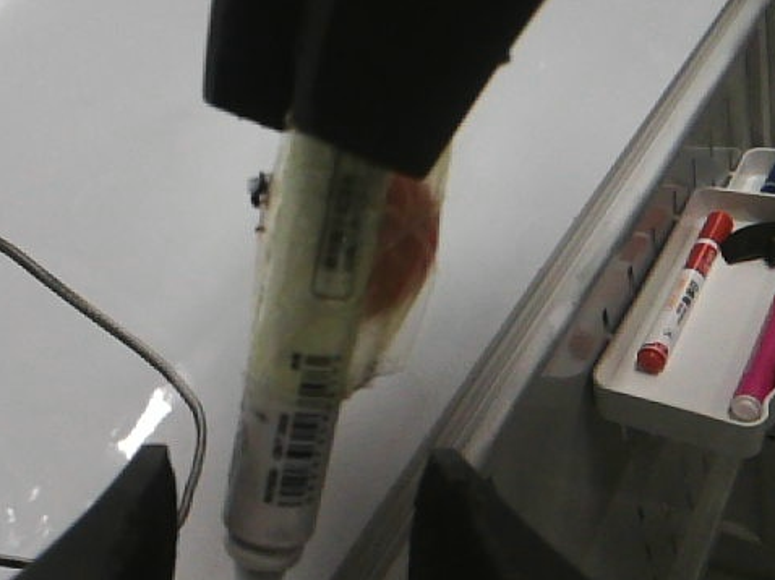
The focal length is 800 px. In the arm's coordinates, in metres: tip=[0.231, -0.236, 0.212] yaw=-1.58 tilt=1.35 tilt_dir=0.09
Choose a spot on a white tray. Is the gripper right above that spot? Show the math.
White tray: at (678, 404)
Spot straight below the gripper: (293, 502)
Gap right in the picture: about 0.115 m
Gap up in the picture: about 0.239 m
Picture right, in the arm's axes = (cos(yaw), sin(yaw)) = (cos(-1.58), sin(-1.58)) = (-0.009, -1.000)
Picture up, in the arm's axes = (-sin(yaw), cos(yaw)) = (1.000, -0.009)
Move = gap right * picture right + gap up * picture up = 0.115 * (-0.009, -1.000) + 0.239 * (1.000, -0.009) = (0.238, -0.117) m
Goal = tip + move = (0.231, -0.236) + (0.238, -0.117) = (0.469, -0.353) m
Length of the move = sqrt(0.238^2 + (-0.117)^2) = 0.265 m
Lined up (within 0.02 m)? 0.265 >= 0.02, so no
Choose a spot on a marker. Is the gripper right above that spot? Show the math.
Marker: at (663, 332)
Spot straight below the gripper: (293, 502)
Gap right in the picture: about 0.127 m
Gap up in the picture: about 0.290 m
Picture right, in the arm's axes = (cos(yaw), sin(yaw)) = (cos(-1.58), sin(-1.58)) = (-0.009, -1.000)
Picture up, in the arm's axes = (-sin(yaw), cos(yaw)) = (1.000, -0.009)
Move = gap right * picture right + gap up * picture up = 0.127 * (-0.009, -1.000) + 0.290 * (1.000, -0.009) = (0.289, -0.130) m
Goal = tip + move = (0.231, -0.236) + (0.289, -0.130) = (0.520, -0.366) m
Length of the move = sqrt(0.289^2 + (-0.130)^2) = 0.317 m
Lined up (within 0.02 m)? 0.317 >= 0.02, so no
